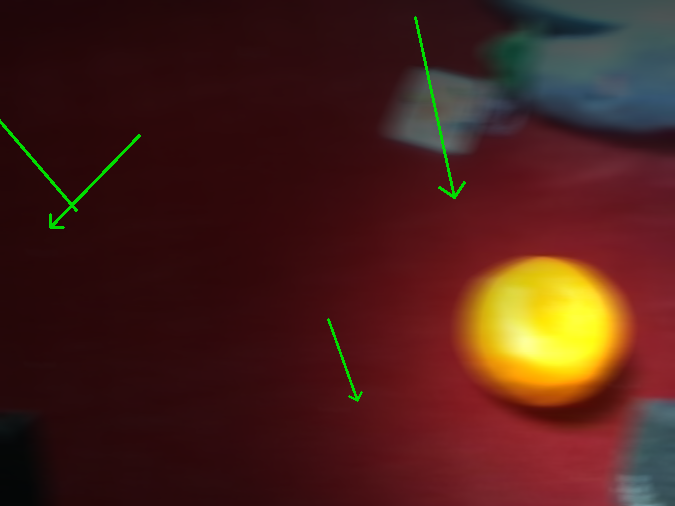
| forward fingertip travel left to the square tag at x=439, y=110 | 37.4 centimetres |
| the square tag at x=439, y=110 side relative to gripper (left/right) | right |
